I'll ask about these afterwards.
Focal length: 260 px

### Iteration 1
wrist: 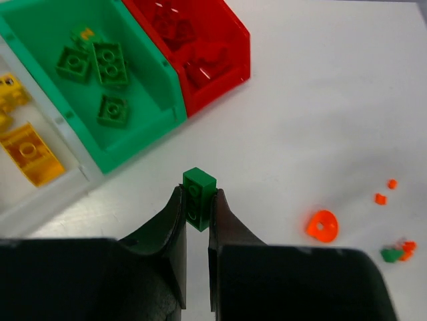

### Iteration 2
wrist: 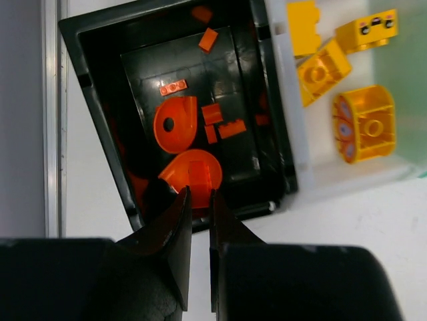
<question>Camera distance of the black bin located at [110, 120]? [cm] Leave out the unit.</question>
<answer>16.9</answer>
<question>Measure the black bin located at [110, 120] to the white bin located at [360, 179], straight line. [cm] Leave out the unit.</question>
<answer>20.3</answer>
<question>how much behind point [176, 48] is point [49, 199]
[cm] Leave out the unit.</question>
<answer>4.0</answer>
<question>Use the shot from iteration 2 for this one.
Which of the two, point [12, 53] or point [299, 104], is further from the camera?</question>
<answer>point [12, 53]</answer>
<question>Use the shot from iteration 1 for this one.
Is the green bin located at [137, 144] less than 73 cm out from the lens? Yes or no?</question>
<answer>Yes</answer>
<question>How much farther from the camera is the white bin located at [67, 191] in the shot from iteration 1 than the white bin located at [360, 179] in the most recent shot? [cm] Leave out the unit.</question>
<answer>4.6</answer>
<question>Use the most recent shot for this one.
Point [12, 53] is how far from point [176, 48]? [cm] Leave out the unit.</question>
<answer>13.5</answer>
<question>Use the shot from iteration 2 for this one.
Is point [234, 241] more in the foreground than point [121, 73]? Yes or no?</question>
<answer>Yes</answer>
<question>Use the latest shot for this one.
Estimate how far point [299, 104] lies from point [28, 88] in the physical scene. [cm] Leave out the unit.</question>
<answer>23.2</answer>
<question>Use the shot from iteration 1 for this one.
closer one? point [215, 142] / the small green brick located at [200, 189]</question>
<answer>small green brick located at [200, 189]</answer>
